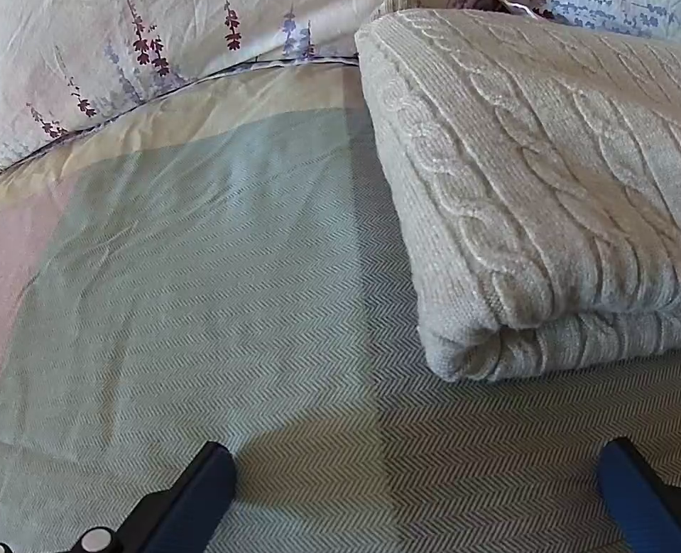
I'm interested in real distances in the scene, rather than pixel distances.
Tell me how far it is between the spot at pixel (220, 482) and the spot at pixel (331, 77). A rough figure will do. Say it as you would aloud.
Answer:
twenty-two centimetres
What is the true 3D distance from the spot at pixel (673, 420) to the spot at pixel (670, 3)? A rough figure will do. Say it as you would aloud.
Answer:
thirty-one centimetres
From where this photo was taken, how far away is the spot at pixel (88, 106)? A rough figure will do. Say it as you would aloud.
Answer:
twenty-four centimetres
Give me the depth of the spot at pixel (535, 2). A rough figure will do. Say it as you would aloud.
Answer:
twenty-five centimetres
dist the spot at pixel (88, 106) to the spot at pixel (675, 356)? A rough figure will do. Say it as you would aloud.
Answer:
thirty-three centimetres
Say which is nearer to the lens: the spot at pixel (670, 3) or the spot at pixel (220, 482).
Answer:
the spot at pixel (220, 482)
Measured from the camera, is the spot at pixel (675, 356) farther than the spot at pixel (331, 77)? (Y/N)
Answer:
N
For this image, is the spot at pixel (673, 420) less than 19 centimetres away from the camera? (Y/N)
Answer:
Y
